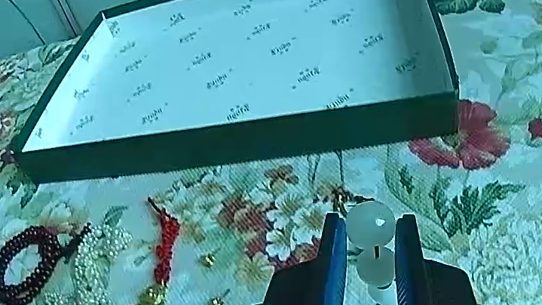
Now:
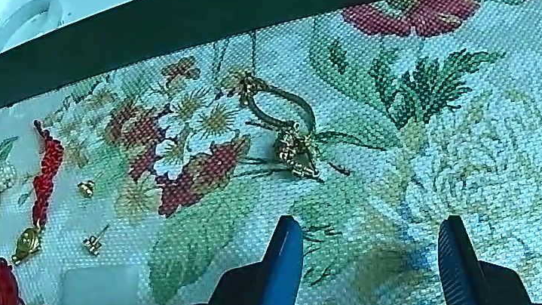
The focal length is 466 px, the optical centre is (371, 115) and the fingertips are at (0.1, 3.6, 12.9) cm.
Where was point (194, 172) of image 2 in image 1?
[300, 256]
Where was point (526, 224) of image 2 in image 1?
out of view
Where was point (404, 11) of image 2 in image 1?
[454, 148]
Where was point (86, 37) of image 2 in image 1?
[202, 139]
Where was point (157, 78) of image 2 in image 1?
[261, 179]
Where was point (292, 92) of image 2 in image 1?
[372, 203]
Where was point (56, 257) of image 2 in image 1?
out of view
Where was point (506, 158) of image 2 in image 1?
[520, 261]
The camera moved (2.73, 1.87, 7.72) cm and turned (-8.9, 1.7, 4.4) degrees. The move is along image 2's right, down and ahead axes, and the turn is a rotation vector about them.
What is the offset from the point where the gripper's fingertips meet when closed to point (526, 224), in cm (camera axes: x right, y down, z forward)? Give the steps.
In image 1: out of view, so can't triangulate
Estimated depth: about 13.7 cm
Right of the camera: about 4.8 cm
Down from the camera: about 3.4 cm
Offset = (right, down, depth) - fingertips = (4.8, 3.4, 13.7) - (0.1, 3.6, 12.9) = (4.7, -0.2, 0.8) cm
Between the fingers? maybe
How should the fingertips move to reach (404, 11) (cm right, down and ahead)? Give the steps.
In image 1: (454, 148)
Lens distortion: small
Without the rotation = (454, 148) rotated by (8.9, -1.7, -4.4) degrees = (439, 70)
Disparity in y = 70 - 11 = 59 px
Pixels from centre = 70 - 115 = -45 px
Depth = (focal length * move down - pixels from centre * move ahead) / disparity = (466 * 1.87 - (-45) * 7.72) / 59 = (871.42 - (-347.4)) / 59 = 1218.82 / 59 = 20.7 cm
Right of the camera = (x - centre x) * depth / focal length = (404 - 371) * 20.7 / 466 = 1.5 cm
Down from the camera = (y - centre y) * depth / focal length = (11 - 115) * 20.7 / 466 = -4.6 cm
Offset = (right, down, depth) - fingertips = (1.5, -4.6, 20.7) - (0.1, 3.6, 12.9) = (1.4, -8.2, 7.8) cm
Between the fingers? no
